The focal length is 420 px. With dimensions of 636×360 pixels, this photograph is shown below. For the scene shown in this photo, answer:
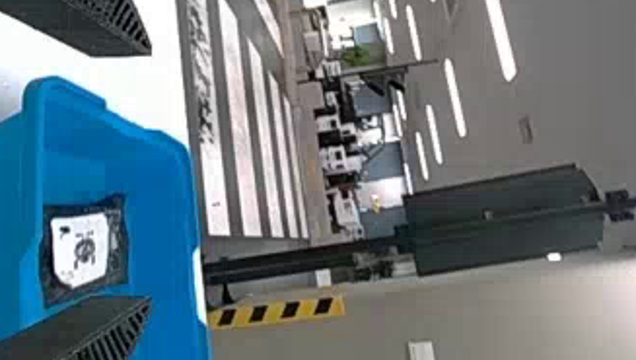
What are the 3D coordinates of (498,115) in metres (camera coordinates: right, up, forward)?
(2.140, 0.764, 5.045)

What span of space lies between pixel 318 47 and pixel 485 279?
662.6cm

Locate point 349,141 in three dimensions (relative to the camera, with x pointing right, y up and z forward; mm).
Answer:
(623, 795, 8627)

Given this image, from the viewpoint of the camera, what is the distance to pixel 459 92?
6.427 m

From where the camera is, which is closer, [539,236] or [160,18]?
[160,18]

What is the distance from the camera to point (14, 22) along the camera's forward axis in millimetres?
353

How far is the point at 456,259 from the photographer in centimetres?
170.3

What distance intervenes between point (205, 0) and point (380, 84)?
5.190 m

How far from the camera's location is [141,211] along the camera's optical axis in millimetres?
462

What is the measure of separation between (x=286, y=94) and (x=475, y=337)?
5.271 meters

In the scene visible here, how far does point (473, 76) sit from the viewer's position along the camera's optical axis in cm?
573.9

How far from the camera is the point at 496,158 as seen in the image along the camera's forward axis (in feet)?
17.426

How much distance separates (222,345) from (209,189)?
99.8 centimetres

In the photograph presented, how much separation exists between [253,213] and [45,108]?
3606mm

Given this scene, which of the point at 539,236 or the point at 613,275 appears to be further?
the point at 613,275

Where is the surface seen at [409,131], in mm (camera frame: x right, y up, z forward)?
(1799, 966, 8406)

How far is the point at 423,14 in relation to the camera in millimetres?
7219

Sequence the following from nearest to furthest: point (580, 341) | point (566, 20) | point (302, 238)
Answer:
point (580, 341), point (566, 20), point (302, 238)

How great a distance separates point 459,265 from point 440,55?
585.6 cm

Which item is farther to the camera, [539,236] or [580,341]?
[580,341]

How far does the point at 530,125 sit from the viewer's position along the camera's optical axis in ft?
13.975

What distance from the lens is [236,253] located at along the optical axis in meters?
3.212

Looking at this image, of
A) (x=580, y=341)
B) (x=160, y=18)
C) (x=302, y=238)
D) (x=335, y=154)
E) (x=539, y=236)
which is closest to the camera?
(x=160, y=18)
